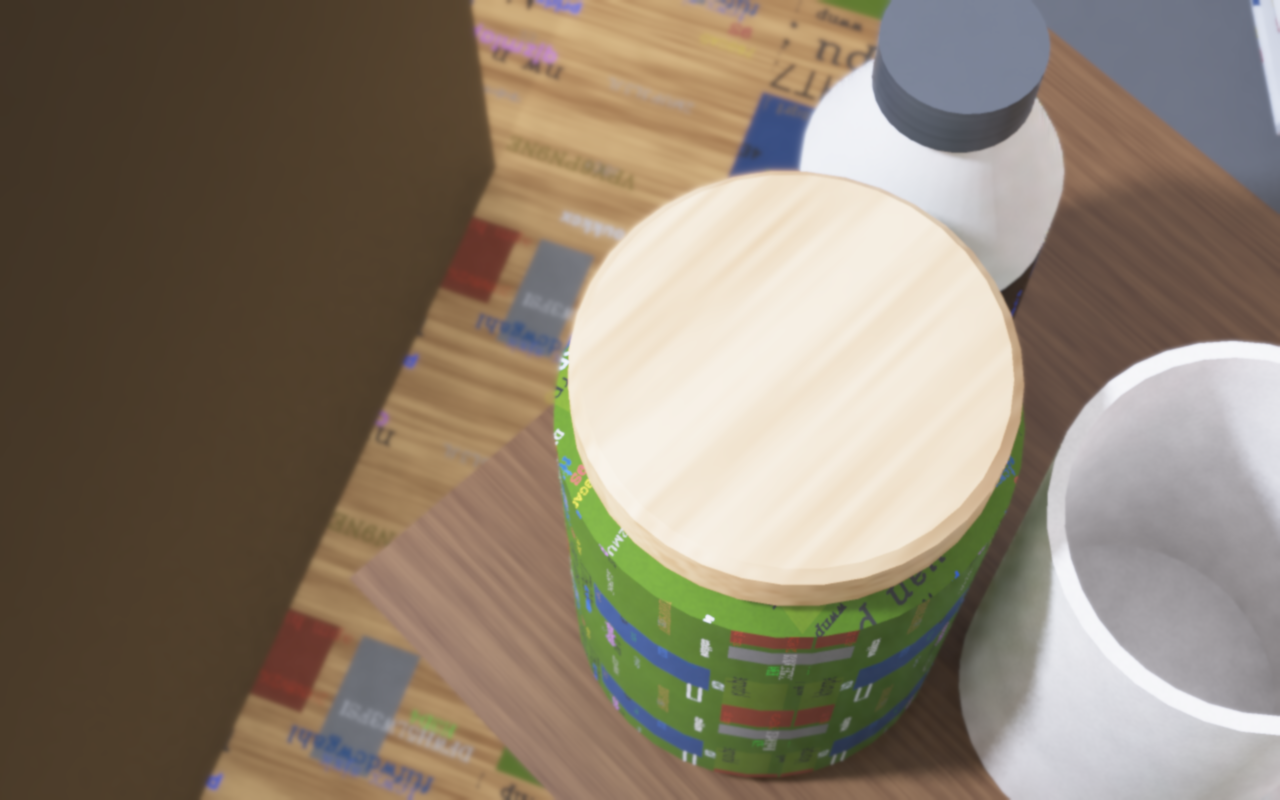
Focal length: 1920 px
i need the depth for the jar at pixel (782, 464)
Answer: Roughly 31.0 cm.
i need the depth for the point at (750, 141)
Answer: Roughly 143.7 cm.
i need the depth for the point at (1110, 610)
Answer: Roughly 43.2 cm.
